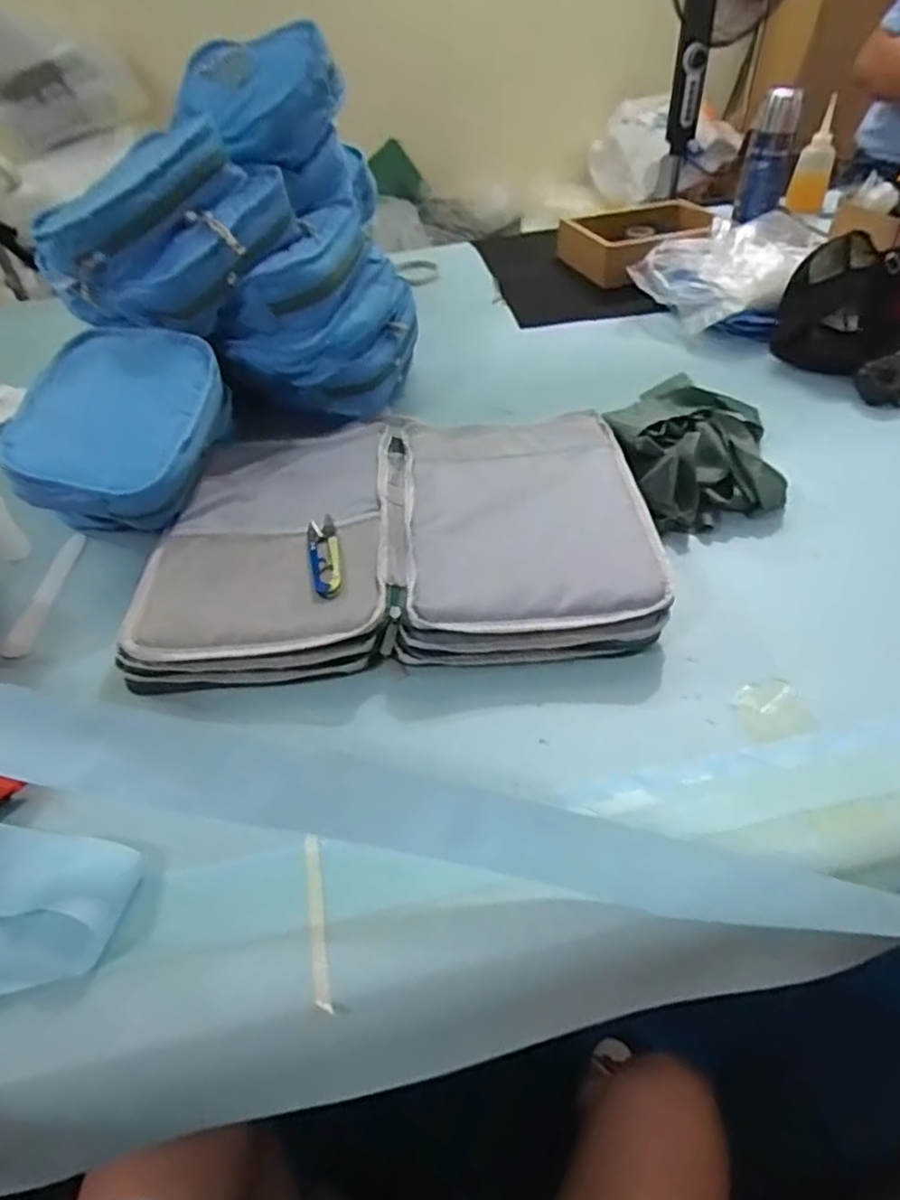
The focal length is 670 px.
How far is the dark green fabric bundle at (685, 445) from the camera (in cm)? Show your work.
Edges: (677, 374), (747, 516)
Real size ≈ 17.3 cm
Apparent size = √((747 − 677)² + (516 − 374)²) = 158 px
Distance from the camera = focal length × real size ÷ apparent size = 670 × 17.3 ÷ 158 = 73.4 cm
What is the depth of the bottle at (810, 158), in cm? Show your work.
Edges: (837, 94), (799, 214)
Real size ≈ 22.8 cm
Apparent size = √((837 − 799)² + (214 − 94)²) = 126 px
Distance from the camera = focal length × real size ÷ apparent size = 670 × 22.8 ÷ 126 = 121.2 cm
